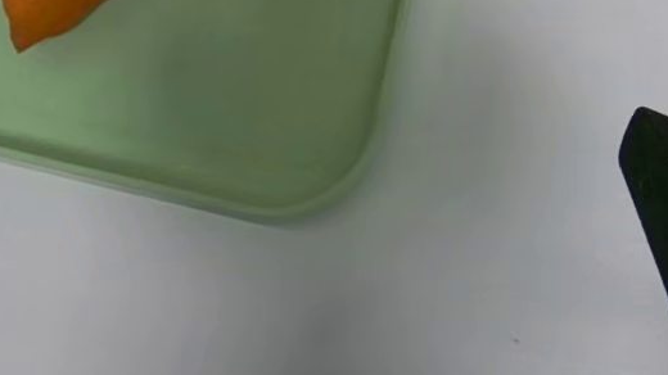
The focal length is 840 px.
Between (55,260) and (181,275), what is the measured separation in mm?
46

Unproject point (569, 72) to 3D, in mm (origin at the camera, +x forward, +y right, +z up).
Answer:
(249, 67, 33)

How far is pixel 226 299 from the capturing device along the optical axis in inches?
10.36

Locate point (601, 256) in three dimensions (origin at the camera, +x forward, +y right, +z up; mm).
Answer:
(244, 74, -19)

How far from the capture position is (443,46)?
255mm

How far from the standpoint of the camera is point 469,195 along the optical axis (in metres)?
0.252

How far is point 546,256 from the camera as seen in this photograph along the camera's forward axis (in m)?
0.247

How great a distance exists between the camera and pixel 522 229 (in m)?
0.249

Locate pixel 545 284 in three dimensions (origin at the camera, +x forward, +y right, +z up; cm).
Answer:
(24.7, 5.9, -2.7)

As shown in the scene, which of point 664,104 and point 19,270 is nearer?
point 664,104

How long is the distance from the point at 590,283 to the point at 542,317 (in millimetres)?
16

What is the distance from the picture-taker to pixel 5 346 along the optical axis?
0.906 ft

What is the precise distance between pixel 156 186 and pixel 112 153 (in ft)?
0.071

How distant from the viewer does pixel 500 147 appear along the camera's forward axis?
0.251 metres

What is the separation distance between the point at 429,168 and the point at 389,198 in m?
0.015

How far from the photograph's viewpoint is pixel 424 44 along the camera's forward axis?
0.256 meters

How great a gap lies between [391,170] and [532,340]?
0.063m

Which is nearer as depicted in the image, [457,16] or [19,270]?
[457,16]

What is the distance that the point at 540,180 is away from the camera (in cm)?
24.8

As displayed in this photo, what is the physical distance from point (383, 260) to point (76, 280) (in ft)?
0.337
